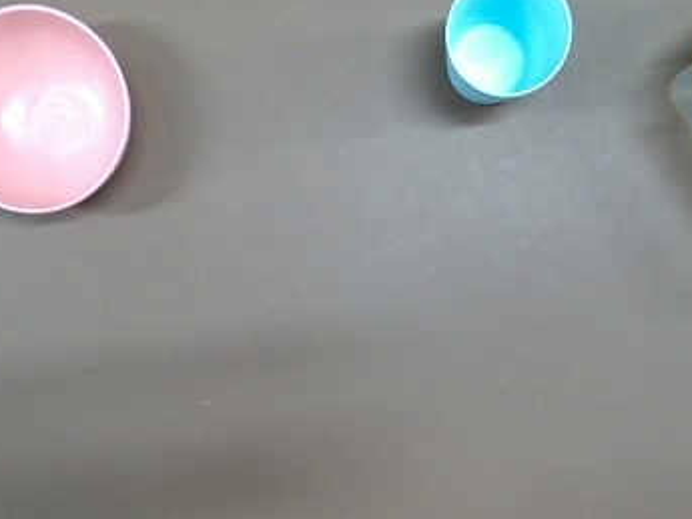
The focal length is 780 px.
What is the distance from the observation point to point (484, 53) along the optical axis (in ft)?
1.854

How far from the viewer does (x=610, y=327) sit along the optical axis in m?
0.571

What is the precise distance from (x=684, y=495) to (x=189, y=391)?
382mm

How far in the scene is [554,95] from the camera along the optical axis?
569mm

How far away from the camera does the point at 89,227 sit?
574 mm

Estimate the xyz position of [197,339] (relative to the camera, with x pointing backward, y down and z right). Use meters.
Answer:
(-0.575, 0.060, -0.111)

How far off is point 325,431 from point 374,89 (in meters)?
0.252

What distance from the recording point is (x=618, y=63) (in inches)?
22.35

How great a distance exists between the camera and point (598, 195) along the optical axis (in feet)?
1.869

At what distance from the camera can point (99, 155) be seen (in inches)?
21.83

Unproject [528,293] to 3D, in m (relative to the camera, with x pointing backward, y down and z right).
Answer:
(-0.571, 0.026, 0.133)

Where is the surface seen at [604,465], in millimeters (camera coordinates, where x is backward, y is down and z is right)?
(-573, 155, 195)

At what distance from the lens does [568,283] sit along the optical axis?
571 mm

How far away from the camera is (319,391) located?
57.4 centimetres

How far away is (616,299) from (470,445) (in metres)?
0.152

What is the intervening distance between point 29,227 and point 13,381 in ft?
0.386

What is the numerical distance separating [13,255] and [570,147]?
415 mm

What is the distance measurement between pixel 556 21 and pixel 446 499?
0.341 m
